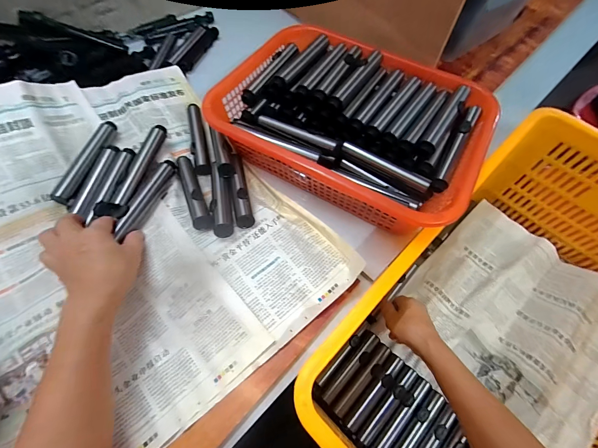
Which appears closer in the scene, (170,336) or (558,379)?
(170,336)

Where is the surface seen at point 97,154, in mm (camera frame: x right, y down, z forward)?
(-312, -108, 455)

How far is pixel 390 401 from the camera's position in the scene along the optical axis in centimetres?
48.6

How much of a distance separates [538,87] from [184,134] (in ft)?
4.438

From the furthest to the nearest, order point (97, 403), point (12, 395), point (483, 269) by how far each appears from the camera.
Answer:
point (483, 269)
point (12, 395)
point (97, 403)

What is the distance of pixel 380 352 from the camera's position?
1.703 feet

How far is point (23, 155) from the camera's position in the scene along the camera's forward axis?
0.418 m

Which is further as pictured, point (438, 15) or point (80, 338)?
point (438, 15)

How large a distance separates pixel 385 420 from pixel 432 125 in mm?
473

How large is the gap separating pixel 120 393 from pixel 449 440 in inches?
18.69

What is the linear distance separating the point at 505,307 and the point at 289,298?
0.452 meters

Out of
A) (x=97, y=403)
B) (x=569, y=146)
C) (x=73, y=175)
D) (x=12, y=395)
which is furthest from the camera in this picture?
(x=569, y=146)

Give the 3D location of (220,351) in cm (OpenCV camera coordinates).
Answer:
(-9.5, 15.6, 35.8)

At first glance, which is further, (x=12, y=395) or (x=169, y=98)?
(x=169, y=98)

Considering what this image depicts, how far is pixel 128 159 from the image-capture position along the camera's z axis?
448 millimetres

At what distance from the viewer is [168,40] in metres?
0.653

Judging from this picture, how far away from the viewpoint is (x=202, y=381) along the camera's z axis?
345 millimetres

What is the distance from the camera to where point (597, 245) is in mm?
571

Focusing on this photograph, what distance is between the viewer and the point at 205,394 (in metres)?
0.340

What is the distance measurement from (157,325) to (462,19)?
76.1 centimetres

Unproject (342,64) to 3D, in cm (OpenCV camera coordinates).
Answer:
(7.2, -26.5, 48.9)

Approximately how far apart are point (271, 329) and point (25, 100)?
50.0 cm

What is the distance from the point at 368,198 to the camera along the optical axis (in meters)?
0.391
